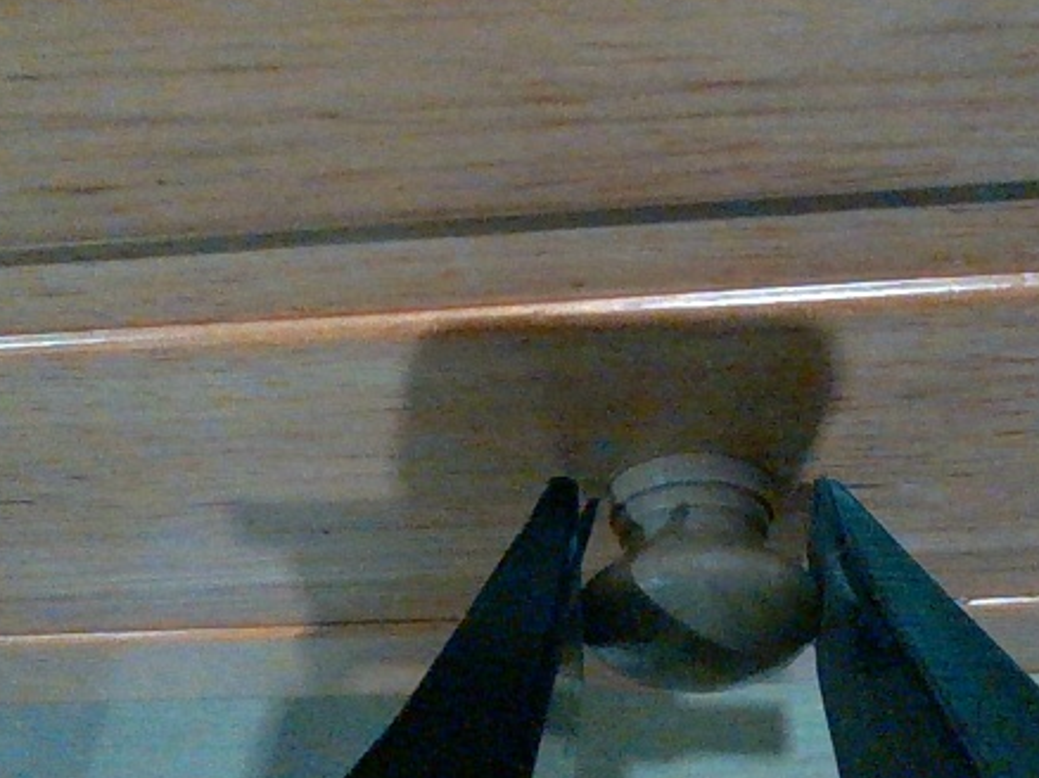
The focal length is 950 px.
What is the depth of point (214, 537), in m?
0.11
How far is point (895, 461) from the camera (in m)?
0.10
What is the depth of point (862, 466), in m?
0.10
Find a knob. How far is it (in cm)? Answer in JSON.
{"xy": [698, 608], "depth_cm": 8.5}
